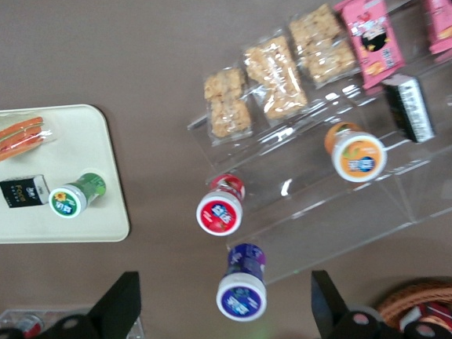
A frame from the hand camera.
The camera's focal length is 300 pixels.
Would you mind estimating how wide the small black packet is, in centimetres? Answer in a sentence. It measures about 5.4 cm.
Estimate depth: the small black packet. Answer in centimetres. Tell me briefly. Roughly 54.7 cm.
